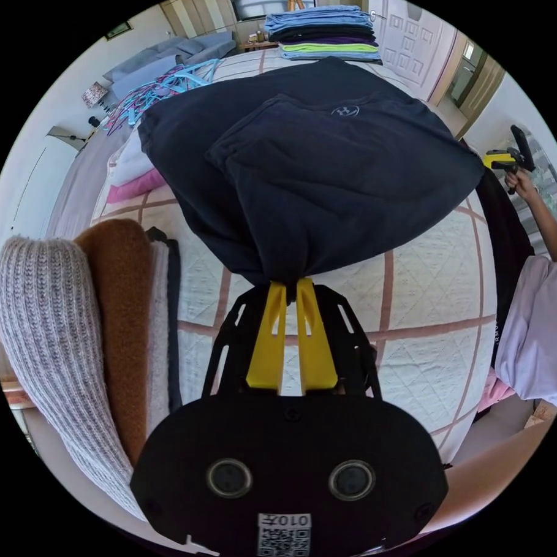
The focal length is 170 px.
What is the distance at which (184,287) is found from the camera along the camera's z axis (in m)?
0.266

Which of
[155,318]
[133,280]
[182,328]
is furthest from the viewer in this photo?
[182,328]

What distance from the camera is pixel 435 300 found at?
207mm

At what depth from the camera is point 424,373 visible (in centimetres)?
19.5

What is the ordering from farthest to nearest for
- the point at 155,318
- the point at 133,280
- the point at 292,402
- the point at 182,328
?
the point at 182,328, the point at 155,318, the point at 133,280, the point at 292,402

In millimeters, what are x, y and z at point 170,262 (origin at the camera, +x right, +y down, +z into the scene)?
(-174, -26, 245)

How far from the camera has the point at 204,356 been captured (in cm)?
24.6

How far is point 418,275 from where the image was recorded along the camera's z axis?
218 mm

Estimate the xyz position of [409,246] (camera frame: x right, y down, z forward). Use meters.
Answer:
(0.210, -0.052, 0.225)

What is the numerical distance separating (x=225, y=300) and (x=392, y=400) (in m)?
0.320

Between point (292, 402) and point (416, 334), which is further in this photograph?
point (416, 334)

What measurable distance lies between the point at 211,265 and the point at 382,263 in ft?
0.871

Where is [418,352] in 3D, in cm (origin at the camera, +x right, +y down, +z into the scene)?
(22.4, 11.8, 20.3)

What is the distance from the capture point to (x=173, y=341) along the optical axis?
0.237m

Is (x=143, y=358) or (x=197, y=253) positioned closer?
(x=143, y=358)

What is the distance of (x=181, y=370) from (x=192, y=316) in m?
0.103

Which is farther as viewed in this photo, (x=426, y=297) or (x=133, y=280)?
(x=426, y=297)

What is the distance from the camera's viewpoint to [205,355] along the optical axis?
24.6cm

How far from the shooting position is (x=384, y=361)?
0.213 meters

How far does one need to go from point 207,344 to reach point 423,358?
35.3 centimetres

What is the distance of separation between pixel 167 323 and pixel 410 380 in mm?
397

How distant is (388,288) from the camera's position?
22.4 centimetres

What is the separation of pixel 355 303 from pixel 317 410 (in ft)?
0.681
